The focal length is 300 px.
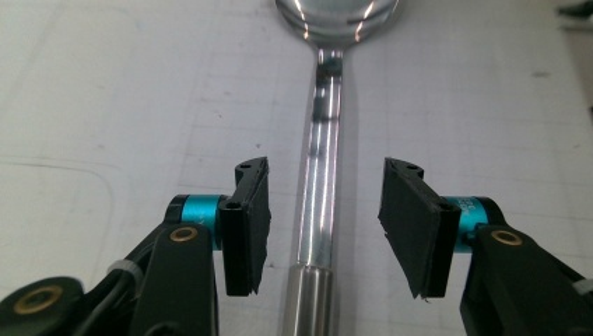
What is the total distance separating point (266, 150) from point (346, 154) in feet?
0.158

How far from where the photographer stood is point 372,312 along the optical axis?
0.144m

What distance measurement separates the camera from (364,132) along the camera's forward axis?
0.615 ft

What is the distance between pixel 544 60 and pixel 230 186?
22.8 centimetres

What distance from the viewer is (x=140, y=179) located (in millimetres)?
181

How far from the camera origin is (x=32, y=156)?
0.192m

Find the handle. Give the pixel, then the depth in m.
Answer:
(318, 189), 0.169 m

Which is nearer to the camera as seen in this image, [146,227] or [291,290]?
[291,290]

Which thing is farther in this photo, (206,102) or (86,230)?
(206,102)

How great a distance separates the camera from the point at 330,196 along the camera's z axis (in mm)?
167

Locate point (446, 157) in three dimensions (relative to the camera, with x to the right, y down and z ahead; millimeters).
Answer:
(90, -6, 178)

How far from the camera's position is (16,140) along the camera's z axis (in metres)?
0.198

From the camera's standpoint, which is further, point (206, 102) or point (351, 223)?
point (206, 102)

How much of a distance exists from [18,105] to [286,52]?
19.1 centimetres

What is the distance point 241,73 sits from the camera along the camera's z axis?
8.32 inches

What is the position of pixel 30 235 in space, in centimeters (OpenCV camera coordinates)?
(-15.0, 3.9, 16.9)

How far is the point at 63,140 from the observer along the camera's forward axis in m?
0.195

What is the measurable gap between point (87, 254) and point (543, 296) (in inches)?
7.59
